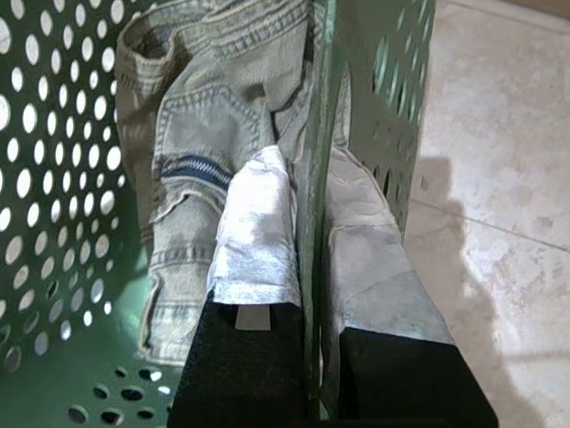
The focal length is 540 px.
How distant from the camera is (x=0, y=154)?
236mm

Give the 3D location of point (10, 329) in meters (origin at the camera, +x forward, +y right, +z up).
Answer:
(0.265, -0.142, -0.060)

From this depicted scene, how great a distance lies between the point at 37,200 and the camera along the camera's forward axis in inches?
10.67

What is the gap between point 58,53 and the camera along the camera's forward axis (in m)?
0.266

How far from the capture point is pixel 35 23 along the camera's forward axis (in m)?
0.244

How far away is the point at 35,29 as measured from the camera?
24.5 centimetres

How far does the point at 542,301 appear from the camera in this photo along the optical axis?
84.6 cm

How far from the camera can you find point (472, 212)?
2.632ft

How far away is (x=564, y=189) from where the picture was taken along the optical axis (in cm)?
79.9

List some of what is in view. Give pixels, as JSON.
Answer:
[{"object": "denim clothes", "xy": [210, 98]}]
